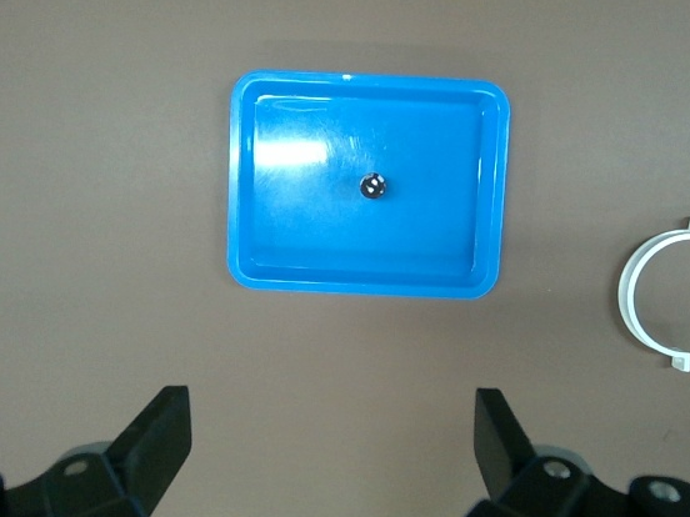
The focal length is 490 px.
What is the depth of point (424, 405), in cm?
64.0
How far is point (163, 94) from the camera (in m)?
0.599
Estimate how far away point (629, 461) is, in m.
0.650
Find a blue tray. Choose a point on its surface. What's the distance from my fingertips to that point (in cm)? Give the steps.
Where the fingertips would meet: pixel (332, 415), depth ≈ 16.4 cm
Blue tray: pixel (365, 177), depth ≈ 56.8 cm
Forward = object depth - fingertip depth = 56.8 - 16.4 = 40.4 cm
Right of the fingertips ≈ 1.4 cm
Down from the fingertips ≈ -12.6 cm
Total distance = √(forward² + right² + down²) = √(40.4² + 1.4² + (-12.6)²) = 42.3 cm
